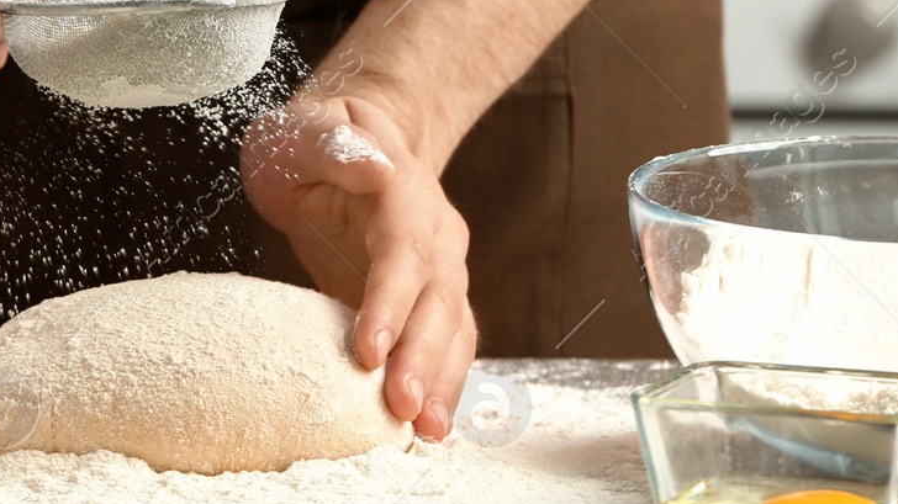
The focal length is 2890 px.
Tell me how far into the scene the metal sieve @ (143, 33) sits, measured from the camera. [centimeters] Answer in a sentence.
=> From where the picture was taken, the metal sieve @ (143, 33) is about 117.7 cm away.
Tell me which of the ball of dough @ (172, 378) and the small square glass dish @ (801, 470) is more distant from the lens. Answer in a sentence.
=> Of the ball of dough @ (172, 378) and the small square glass dish @ (801, 470), the one with the larger depth is the ball of dough.
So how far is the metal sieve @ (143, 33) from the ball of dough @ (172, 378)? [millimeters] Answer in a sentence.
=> Between the metal sieve @ (143, 33) and the ball of dough @ (172, 378), the distance is 146 mm.
